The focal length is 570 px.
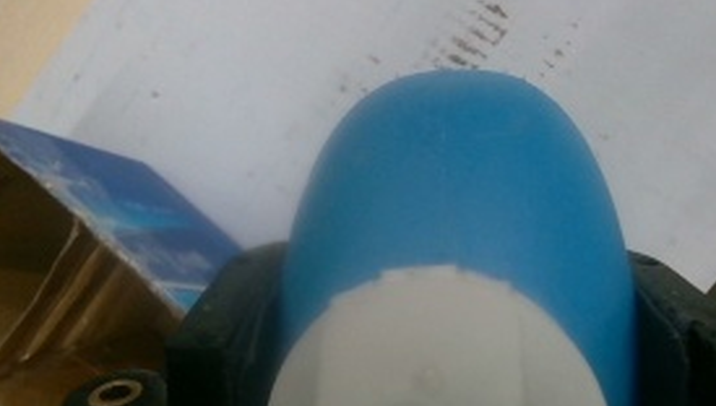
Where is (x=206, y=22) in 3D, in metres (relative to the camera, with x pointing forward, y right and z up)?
(0.454, -0.116, 0.139)

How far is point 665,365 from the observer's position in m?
0.07

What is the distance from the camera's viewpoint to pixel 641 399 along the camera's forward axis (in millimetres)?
80

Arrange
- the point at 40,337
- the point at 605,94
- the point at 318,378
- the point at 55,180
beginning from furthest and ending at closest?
the point at 605,94 → the point at 40,337 → the point at 55,180 → the point at 318,378

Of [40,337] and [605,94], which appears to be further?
[605,94]

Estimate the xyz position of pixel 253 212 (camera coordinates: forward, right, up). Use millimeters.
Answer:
(434, -78, -8)

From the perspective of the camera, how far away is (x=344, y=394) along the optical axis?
5.9cm

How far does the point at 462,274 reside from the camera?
66 mm

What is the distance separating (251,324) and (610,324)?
51mm

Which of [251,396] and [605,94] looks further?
[605,94]

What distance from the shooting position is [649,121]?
15.40 inches

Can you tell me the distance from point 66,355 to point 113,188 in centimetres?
10.3

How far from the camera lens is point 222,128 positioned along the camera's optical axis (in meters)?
0.44

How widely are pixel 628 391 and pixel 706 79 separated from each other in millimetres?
386

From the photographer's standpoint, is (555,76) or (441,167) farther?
(555,76)

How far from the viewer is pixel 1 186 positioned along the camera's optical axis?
13.72 inches

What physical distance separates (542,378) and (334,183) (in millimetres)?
41

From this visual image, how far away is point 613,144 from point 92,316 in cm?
36.2

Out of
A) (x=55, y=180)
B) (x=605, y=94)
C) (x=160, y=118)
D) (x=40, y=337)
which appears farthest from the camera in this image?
(x=160, y=118)

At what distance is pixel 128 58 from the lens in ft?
1.52

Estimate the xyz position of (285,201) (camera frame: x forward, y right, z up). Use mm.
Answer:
(431, -54, 0)

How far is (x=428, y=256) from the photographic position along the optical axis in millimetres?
68
